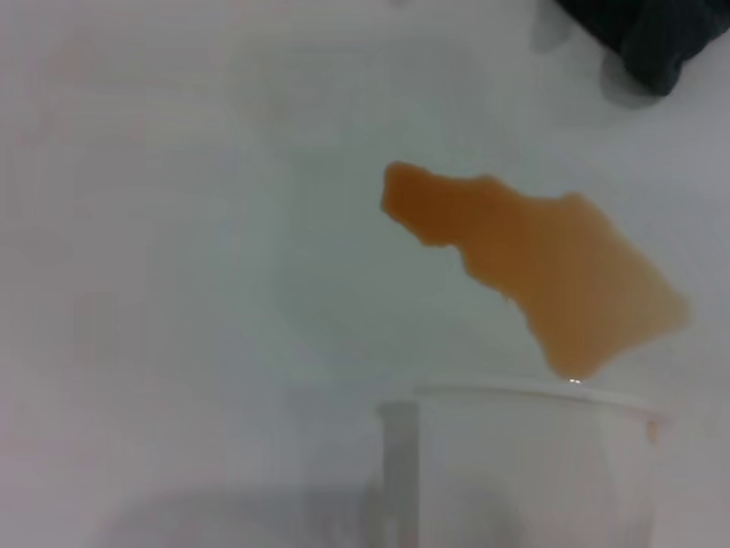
### What is the depth value of the spot at pixel (382, 337)? Answer in a sentence.
As far as I can tell, the spot at pixel (382, 337) is 10 inches from the camera.

### Under 23 inches from the camera, the spot at pixel (307, 176)? Yes or no?
yes

### Can you tell how far the spot at pixel (637, 87) is from the camera? Answer in a sentence.
The spot at pixel (637, 87) is at a depth of 12 inches.

### What's the camera depth reading for the spot at pixel (624, 102)? Answer in a sentence.
The spot at pixel (624, 102) appears at a camera distance of 11 inches.

